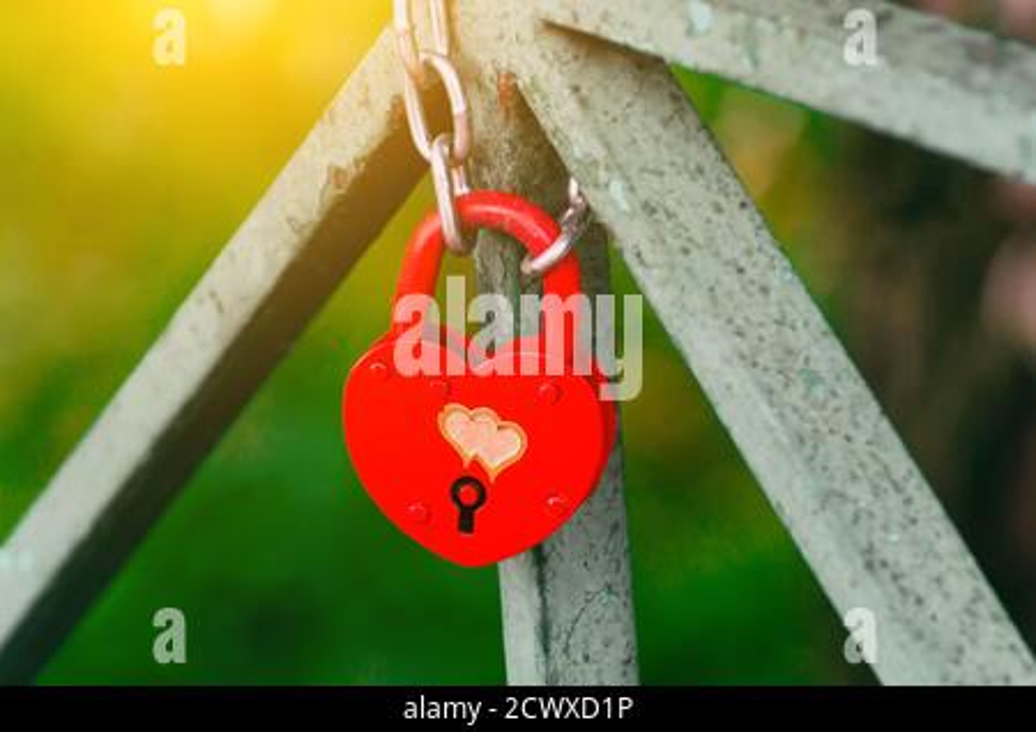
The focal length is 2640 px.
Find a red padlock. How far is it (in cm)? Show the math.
Pixel: (477, 417)
Opposite edges: (473, 565), (482, 192)
Apparent size = √((482 - 473)² + (565 - 192)²) = 373 px
Real size ≈ 7.7 cm
Distance from the camera = focal length × real size / apparent size = 2640 × 7.7 / 373 = 54.5 cm
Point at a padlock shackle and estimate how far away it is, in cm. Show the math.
Pixel: (496, 219)
Opposite edges: (406, 252), (560, 233)
Apparent size = √((560 - 406)² + (252 - 233)²) = 155 px
Real size ≈ 3.1 cm
Distance from the camera = focal length × real size / apparent size = 2640 × 3.1 / 155 = 52.8 cm
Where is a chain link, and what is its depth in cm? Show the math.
Pixel: (567, 235)
Opposite edges: (537, 275), (583, 196)
Apparent size = √((583 - 537)² + (275 - 196)²) = 91 px
Real size ≈ 1.8 cm
Distance from the camera = focal length × real size / apparent size = 2640 × 1.8 / 91 = 52.2 cm
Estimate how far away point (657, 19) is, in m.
0.483
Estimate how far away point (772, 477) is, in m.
0.486
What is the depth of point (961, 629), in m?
0.472
